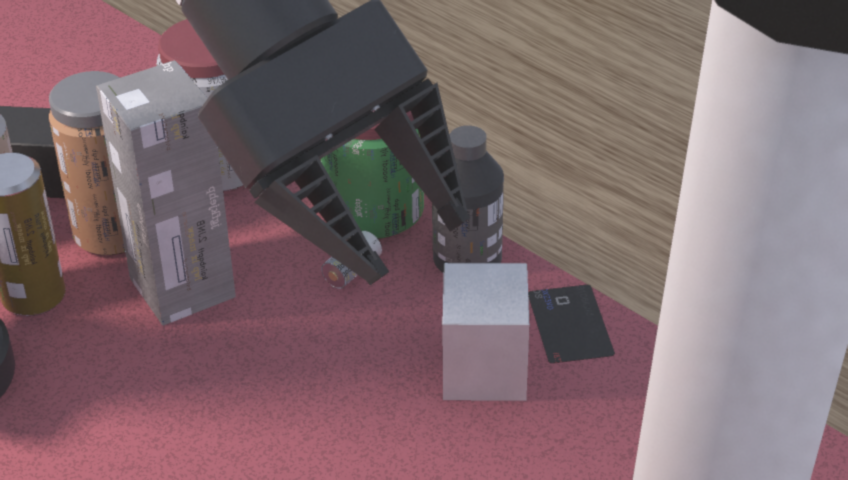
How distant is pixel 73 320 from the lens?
1.312 meters

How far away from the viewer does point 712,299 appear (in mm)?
634

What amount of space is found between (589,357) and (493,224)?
0.137 m

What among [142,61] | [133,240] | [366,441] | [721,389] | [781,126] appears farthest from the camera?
[142,61]

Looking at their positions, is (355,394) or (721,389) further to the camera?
(355,394)

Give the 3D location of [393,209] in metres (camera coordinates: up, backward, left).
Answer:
(0.026, -1.362, 0.026)

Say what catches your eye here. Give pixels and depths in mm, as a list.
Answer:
- can (27, 240): 1263 mm
- box (167, 191): 1228 mm

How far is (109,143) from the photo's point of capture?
1.248m

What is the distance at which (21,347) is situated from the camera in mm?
1288

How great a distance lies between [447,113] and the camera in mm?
2567

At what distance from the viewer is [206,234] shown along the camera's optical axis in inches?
50.14

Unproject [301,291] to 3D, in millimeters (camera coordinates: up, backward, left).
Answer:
(-43, -1335, 102)

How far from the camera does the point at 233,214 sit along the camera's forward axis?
1.414 meters

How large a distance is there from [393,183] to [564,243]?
1001 mm

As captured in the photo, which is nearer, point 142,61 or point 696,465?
point 696,465

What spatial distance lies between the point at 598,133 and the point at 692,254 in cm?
190.2

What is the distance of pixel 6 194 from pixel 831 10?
0.846 metres

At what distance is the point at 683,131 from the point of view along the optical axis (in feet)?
8.271
